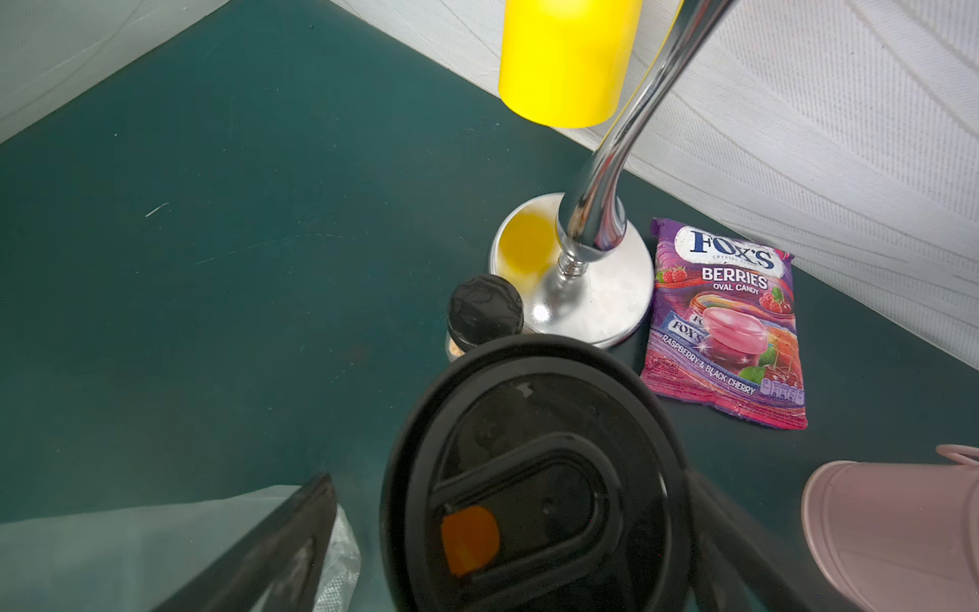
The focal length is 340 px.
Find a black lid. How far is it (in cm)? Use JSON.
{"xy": [484, 302], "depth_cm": 19.3}
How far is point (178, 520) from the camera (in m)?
0.234
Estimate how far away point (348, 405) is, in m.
0.268
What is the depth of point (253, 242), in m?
0.314
